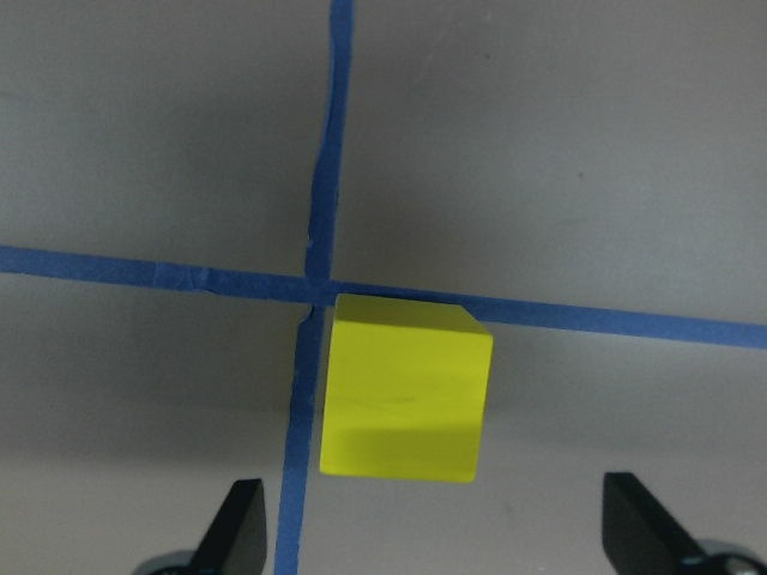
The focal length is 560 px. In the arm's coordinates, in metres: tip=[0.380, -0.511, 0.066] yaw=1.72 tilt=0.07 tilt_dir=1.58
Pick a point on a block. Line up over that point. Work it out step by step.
Block: pixel (408, 389)
Spot straight below the gripper: (423, 466)
Offset right in the image ≈ -0.004 m
Offset up in the image ≈ 0.024 m
Image right, in the arm's axes = (cos(yaw), sin(yaw)) = (cos(1.72), sin(1.72)) = (-0.149, 0.989)
Image up, in the arm's axes = (-sin(yaw), cos(yaw)) = (-0.989, -0.149)
Move = offset right × image right + offset up × image up = -0.004 × (-0.149, 0.989) + 0.024 × (-0.989, -0.149) = (-0.023, -0.008) m
Goal = tip + move = (0.380, -0.511) + (-0.023, -0.008) = (0.357, -0.519) m
Length of the move = √((-0.023)² + (-0.008)²) = 0.024 m
Already lined up (within 0.02 m)? 0.024 ≥ 0.02, so no
